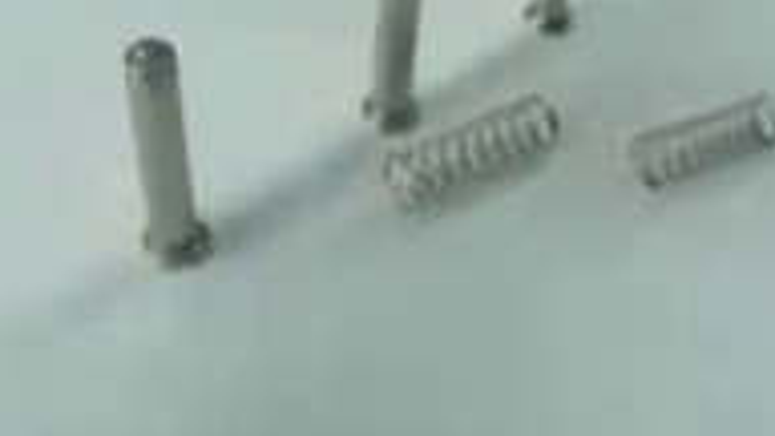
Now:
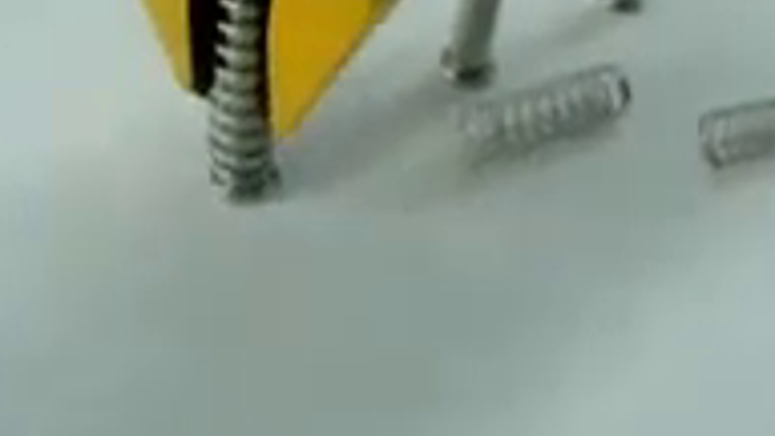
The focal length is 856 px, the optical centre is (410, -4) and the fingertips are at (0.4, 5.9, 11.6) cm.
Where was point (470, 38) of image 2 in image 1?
[390, 84]
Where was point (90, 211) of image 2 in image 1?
[33, 281]
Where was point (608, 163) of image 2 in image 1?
[541, 194]
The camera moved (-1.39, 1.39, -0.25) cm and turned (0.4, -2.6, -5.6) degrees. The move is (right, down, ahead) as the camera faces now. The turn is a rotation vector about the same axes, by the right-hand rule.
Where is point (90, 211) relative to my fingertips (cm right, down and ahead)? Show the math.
Same point in image 1: (33, 281)
Lens distortion: too large to triangulate
Estimated depth ~ 18.8 cm
Right of the camera ~ -7.6 cm
Down from the camera ~ 5.1 cm
Offset = (right, down, depth) - fingertips = (-7.6, 5.1, 18.8) - (0.4, 5.9, 11.6) = (-8.0, -0.8, 7.2) cm
Would the fingertips close on that exact spot? no
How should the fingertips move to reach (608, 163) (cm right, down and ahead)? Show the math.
Same point in image 1: (541, 194)
Lens distortion: small
Without the rotation = (541, 194) rotated by (-0.4, 2.6, 5.6) degrees = (561, 216)
Disparity in y = 216 - 163 = 53 px
Pixels from centre = 216 - (-4) = 220 px
Depth = (focal length * move down - pixels from centre * move ahead) / disparity = (856 * 1.39 - 220 * (-0.25)) / 53 = (1189.84 - (-55)) / 53 = 1244.84 / 53 = 23.5 cm
Right of the camera ~ 5.6 cm
Down from the camera ~ 4.7 cm
Offset = (right, down, depth) - fingertips = (5.6, 4.7, 23.5) - (0.4, 5.9, 11.6) = (5.2, -1.2, 11.9) cm
Would the fingertips close on that exact spot? no
